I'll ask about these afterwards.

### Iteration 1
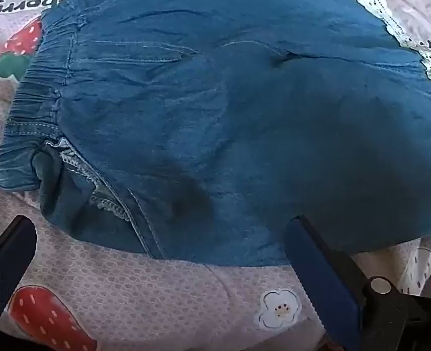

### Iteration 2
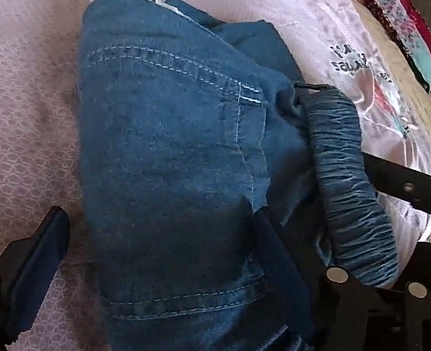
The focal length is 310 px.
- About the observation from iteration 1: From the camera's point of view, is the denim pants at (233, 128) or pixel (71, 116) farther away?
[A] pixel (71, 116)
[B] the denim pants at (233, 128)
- B
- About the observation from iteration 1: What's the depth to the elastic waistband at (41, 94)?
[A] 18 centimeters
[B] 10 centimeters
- A
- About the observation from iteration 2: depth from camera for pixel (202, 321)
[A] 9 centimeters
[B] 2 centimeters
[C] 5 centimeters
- A
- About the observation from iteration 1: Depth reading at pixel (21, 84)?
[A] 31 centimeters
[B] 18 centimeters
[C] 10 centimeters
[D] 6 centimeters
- B
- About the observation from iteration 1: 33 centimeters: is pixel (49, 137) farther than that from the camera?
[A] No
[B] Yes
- A
